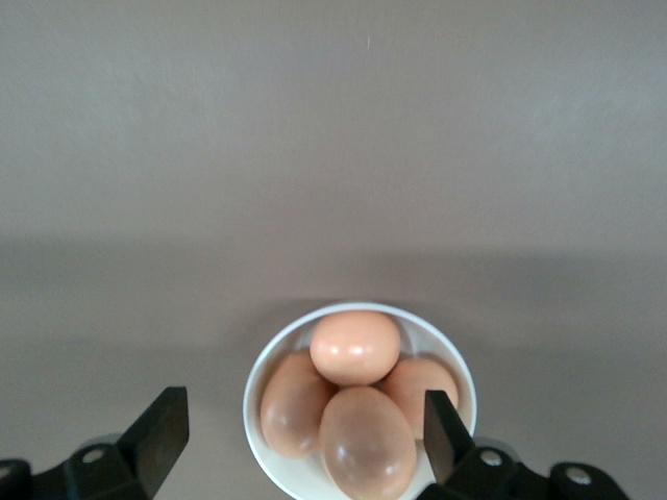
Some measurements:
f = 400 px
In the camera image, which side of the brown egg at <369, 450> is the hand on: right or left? Left.
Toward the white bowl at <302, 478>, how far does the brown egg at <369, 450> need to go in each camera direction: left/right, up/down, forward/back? Left by 1.3 in; down by 1.5 in; forward by 1.8 in.
